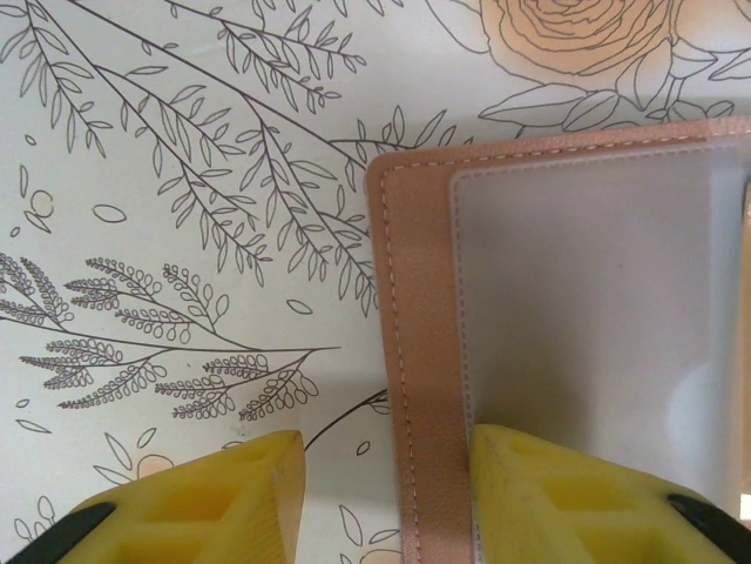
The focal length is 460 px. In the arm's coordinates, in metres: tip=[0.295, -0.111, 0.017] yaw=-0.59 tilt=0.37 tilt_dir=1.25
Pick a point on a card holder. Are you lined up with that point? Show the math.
Card holder: pixel (559, 273)
Going straight down, the gripper lands at: (390, 441)
Gap right in the picture ≈ 0.032 m
Gap up in the picture ≈ 0.036 m
Picture right, in the arm's axes = (cos(yaw), sin(yaw)) = (cos(-0.59), sin(-0.59)) = (0.831, -0.556)
Picture up, in the arm's axes = (-sin(yaw), cos(yaw)) = (0.556, 0.831)
Move = gap right × picture right + gap up × picture up = 0.032 × (0.831, -0.556) + 0.036 × (0.556, 0.831) = (0.047, 0.012) m
New position = tip + move = (0.295, -0.111) + (0.047, 0.012) = (0.342, -0.099) m
Distance to move = √(0.047² + 0.012²) = 0.049 m
Lined up (within 0.02 m)? 0.049 ≥ 0.02, so no
